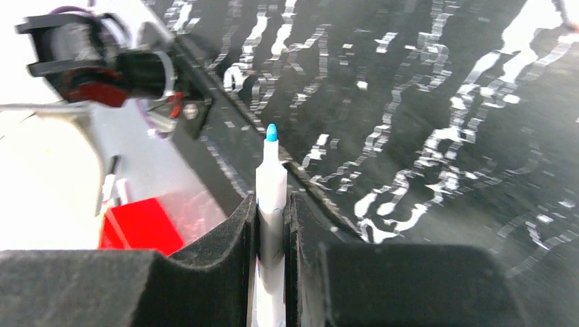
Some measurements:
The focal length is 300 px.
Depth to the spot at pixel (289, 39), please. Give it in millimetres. 273 mm
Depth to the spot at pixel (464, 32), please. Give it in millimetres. 184 mm
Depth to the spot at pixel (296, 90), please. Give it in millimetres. 275 mm
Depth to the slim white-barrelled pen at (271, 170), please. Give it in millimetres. 132 mm
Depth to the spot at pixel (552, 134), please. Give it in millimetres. 164 mm
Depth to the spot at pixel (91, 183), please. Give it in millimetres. 622 mm
